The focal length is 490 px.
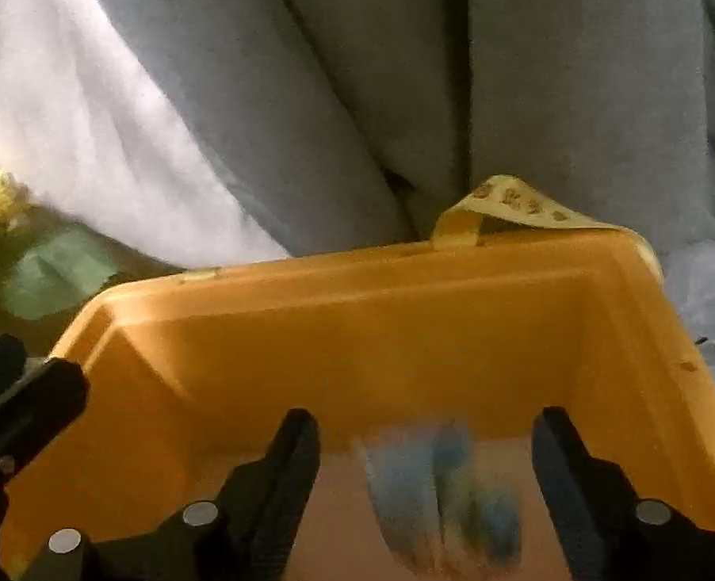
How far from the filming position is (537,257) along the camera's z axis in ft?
0.675

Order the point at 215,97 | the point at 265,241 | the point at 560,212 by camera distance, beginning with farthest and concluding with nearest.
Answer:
the point at 265,241 → the point at 215,97 → the point at 560,212

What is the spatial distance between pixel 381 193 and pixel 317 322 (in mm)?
76

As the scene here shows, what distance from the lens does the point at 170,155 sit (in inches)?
13.14

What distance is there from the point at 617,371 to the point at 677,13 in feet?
0.503

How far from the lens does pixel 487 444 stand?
0.274 meters

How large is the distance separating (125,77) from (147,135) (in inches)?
1.90

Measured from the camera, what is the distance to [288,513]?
9.0 cm

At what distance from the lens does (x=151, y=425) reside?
0.886 feet

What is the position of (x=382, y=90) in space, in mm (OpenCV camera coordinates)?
(10, -95, 220)

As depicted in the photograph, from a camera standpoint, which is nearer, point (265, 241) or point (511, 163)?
point (511, 163)

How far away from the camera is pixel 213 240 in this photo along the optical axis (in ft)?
1.167

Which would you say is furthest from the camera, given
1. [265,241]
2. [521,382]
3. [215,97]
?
[265,241]

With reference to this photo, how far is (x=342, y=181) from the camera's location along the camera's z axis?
250 mm

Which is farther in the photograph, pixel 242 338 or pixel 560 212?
pixel 242 338

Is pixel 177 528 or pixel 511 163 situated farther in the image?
pixel 511 163

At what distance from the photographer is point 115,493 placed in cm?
22.7

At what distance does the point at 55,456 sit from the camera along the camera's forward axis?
0.193m

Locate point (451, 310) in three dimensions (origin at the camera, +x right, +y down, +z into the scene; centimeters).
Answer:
(4.4, 0.9, 22.5)

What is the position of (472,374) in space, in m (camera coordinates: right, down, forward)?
(0.059, 0.044, 0.246)

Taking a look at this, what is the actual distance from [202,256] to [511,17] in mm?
270

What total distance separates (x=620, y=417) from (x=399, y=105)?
0.569 feet
